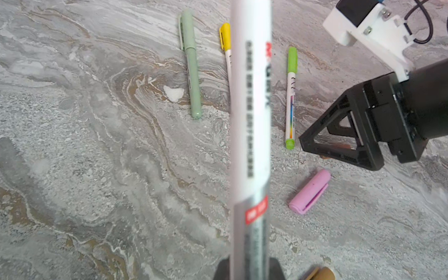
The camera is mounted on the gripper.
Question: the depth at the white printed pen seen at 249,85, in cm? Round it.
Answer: 7cm

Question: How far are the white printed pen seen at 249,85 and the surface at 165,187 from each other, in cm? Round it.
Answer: 20cm

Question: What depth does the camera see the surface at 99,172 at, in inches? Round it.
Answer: 10in

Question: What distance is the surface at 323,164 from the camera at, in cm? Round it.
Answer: 31cm

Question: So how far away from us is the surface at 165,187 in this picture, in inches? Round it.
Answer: 10in

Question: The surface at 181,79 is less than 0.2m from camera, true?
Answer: no

